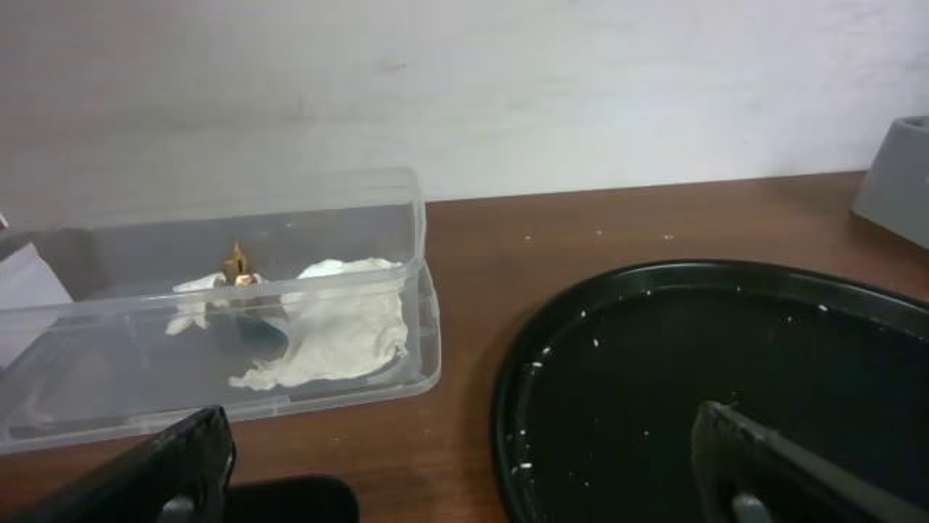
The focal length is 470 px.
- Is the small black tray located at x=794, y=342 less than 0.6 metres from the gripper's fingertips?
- Yes
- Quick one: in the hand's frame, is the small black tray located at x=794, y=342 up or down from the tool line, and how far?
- 0.138 metres down
